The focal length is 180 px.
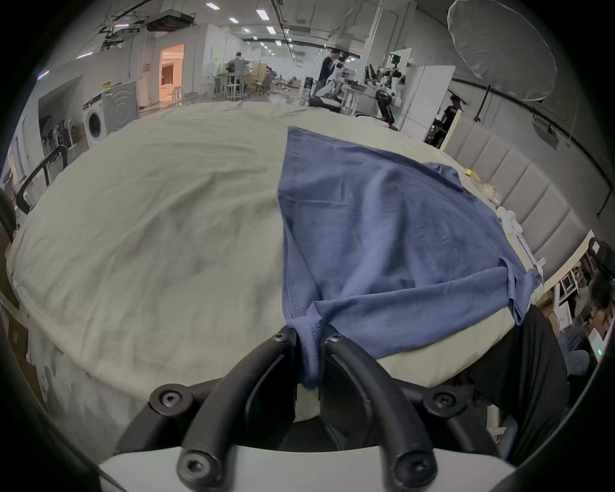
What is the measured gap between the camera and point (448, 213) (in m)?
0.263

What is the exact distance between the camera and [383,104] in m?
2.034

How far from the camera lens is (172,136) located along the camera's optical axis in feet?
0.953

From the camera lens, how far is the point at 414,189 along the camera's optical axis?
282mm

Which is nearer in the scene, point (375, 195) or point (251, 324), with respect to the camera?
point (251, 324)

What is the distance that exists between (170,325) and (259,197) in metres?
0.151

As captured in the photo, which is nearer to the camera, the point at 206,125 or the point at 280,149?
the point at 280,149

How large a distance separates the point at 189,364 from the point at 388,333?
14.0 centimetres

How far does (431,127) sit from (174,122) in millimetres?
3078

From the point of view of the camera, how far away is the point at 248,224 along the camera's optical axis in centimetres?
16.8

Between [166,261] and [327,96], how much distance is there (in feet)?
14.309

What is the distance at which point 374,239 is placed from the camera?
0.572ft

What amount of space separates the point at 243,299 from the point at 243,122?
0.451 meters

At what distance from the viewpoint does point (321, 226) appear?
178 millimetres

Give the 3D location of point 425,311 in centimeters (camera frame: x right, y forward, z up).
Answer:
(10.4, 13.4, -5.8)

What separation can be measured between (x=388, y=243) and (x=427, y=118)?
320.8cm

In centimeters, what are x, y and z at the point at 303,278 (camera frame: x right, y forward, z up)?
(-0.4, 13.8, -2.4)

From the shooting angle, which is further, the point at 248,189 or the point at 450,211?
the point at 450,211

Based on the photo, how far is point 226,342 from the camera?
101mm

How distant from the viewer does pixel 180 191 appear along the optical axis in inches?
7.11

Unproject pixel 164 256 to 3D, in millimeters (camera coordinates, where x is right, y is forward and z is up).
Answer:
(-126, 128, -8)

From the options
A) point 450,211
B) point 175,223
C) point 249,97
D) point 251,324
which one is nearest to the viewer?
point 251,324

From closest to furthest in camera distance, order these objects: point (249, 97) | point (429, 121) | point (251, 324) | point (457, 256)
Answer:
point (251, 324), point (457, 256), point (429, 121), point (249, 97)
